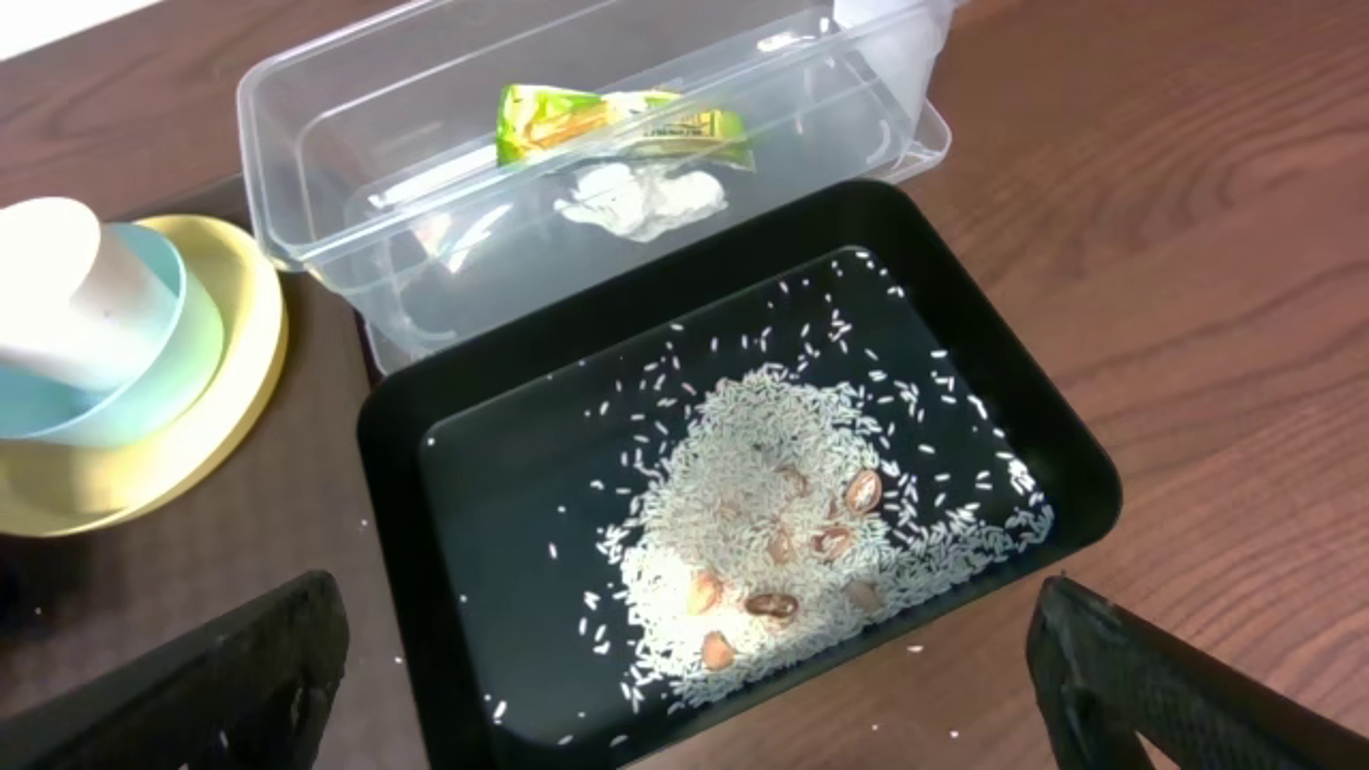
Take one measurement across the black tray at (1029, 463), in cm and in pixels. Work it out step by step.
Actual size ≈ 27.2 cm
Opposite edges: (398, 624), (1012, 331)
Size in pixels = √((1012 − 398)² + (624 − 331)²) = 680 px
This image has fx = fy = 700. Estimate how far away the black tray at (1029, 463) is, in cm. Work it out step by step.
Distance = focal length × actual size / size in pixels = 700 × 27.2 / 680 = 28.0 cm
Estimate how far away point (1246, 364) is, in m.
0.298
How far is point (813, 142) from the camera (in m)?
0.346
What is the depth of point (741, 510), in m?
0.298
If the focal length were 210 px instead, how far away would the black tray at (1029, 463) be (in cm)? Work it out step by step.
Distance = focal length × actual size / size in pixels = 210 × 27.2 / 680 = 8.4 cm
